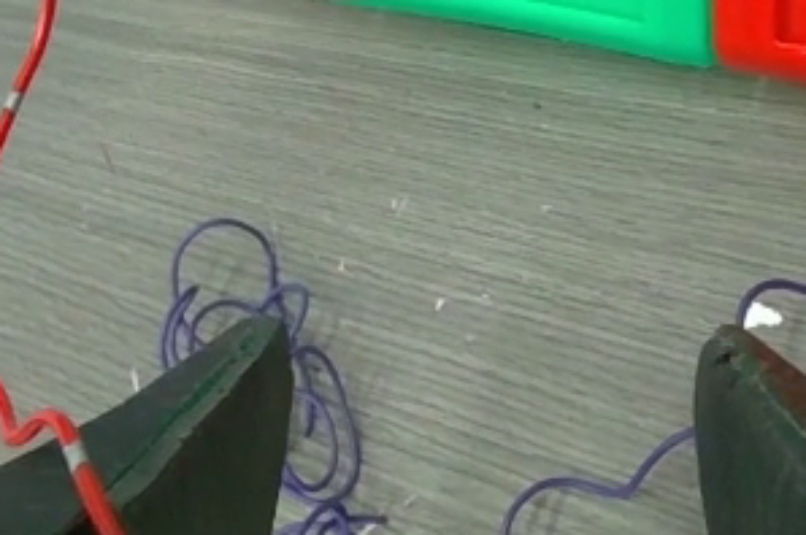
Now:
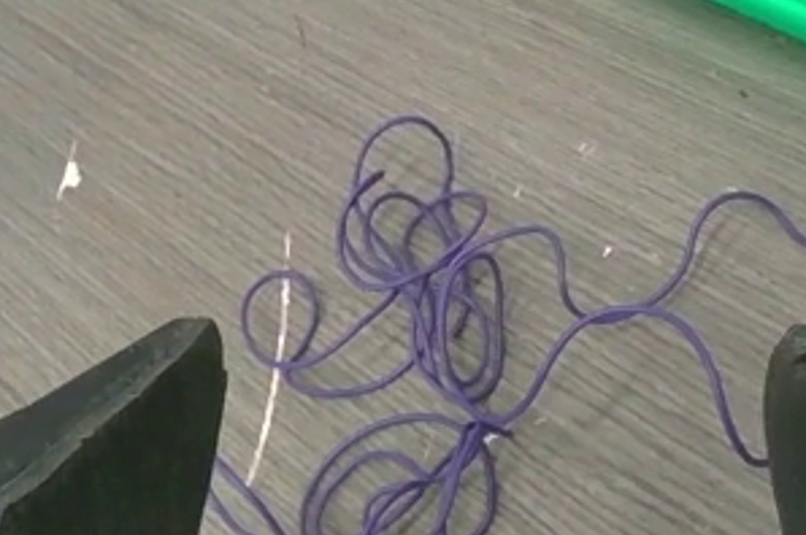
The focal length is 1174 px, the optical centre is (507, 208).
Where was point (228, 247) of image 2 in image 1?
[79, 399]
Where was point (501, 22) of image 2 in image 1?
[293, 96]
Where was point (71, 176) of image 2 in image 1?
out of view
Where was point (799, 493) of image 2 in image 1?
on the gripper
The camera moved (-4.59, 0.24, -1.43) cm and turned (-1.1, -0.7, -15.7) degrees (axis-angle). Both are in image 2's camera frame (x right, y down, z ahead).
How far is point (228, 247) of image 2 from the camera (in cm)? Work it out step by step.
Same point in image 1: (79, 399)
Lens distortion: small
Without the rotation = (79, 399) rotated by (1.1, 0.7, 15.7) degrees = (63, 255)
Shift in x = 63 - 228 = -165 px
Pixels from centre = 63 - 507 = -444 px
Depth = (focal length * move right - pixels from centre * move ahead) / shift = (1174 * (-4.59) - (-444) * (-1.43)) / (-165) = (-5388.66 - 634.92) / (-165) = -6023.58 / (-165) = 36.5 cm
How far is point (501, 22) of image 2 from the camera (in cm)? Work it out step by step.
Same point in image 1: (293, 96)
Lens distortion: small
Without the rotation = (293, 96) rotated by (1.1, 0.7, 15.7) degrees = (348, 22)
Shift in x = 348 - 501 = -153 px
Pixels from centre = 348 - 507 = -159 px
Depth = (focal length * move right - pixels from centre * move ahead) / shift = (1174 * (-4.59) - (-159) * (-1.43)) / (-153) = (-5388.66 - 227.37) / (-153) = -5616.03 / (-153) = 36.7 cm
